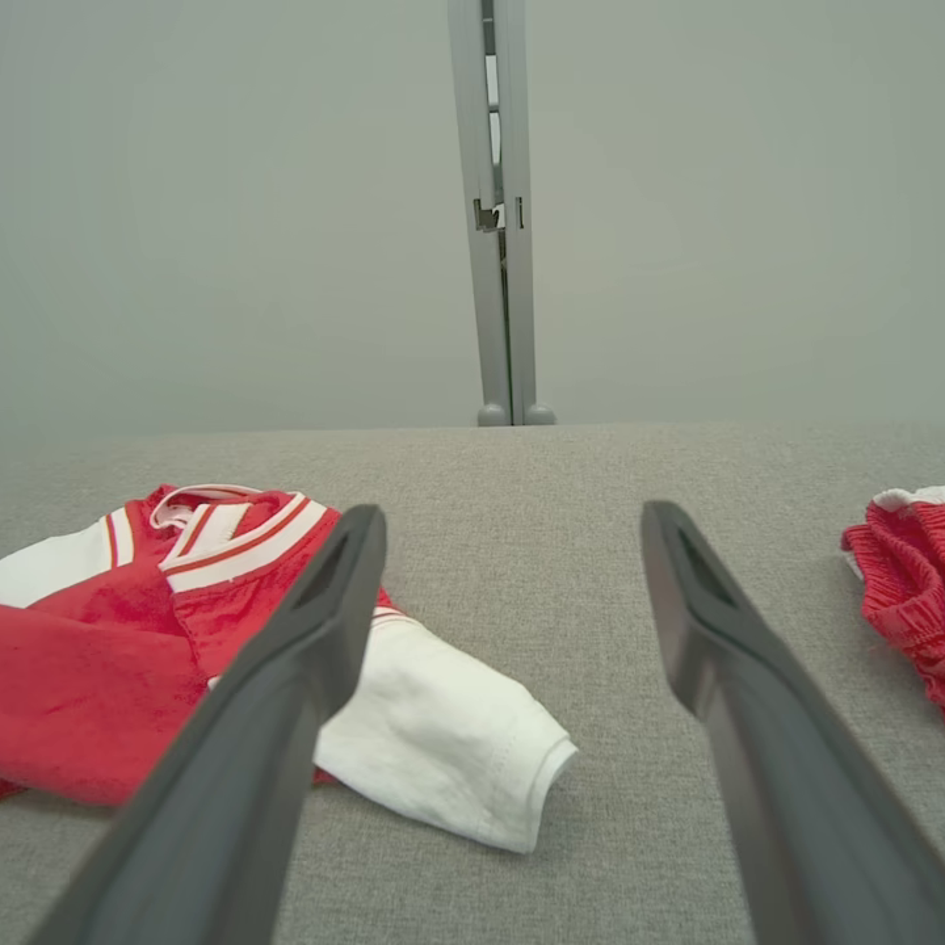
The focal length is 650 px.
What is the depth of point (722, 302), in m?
0.780
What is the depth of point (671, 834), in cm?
22.7
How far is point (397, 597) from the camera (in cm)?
33.8
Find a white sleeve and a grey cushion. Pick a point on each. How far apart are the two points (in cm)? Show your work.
White sleeve: at (445, 746), depth ≈ 23.1 cm
Grey cushion: at (509, 503), depth ≈ 41.1 cm
Offset in the image plane ≈ 8.3 cm
Depth offset = 41.1 − 23.1 = 18.0 cm
Distance = √(offset in the image plane² + depth offset²) = √(8.3² + 18.0²) = 19.8 cm
